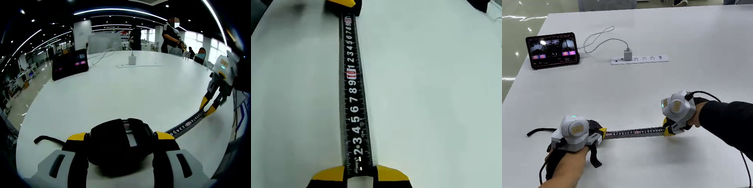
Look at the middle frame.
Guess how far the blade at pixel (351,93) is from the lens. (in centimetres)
13.8 cm.

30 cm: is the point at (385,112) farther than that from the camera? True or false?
False.

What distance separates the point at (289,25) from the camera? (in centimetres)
19.0 cm.

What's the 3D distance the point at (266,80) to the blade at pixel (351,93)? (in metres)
0.120 m.

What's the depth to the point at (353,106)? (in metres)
0.131 m.

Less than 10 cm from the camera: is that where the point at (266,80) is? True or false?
False.

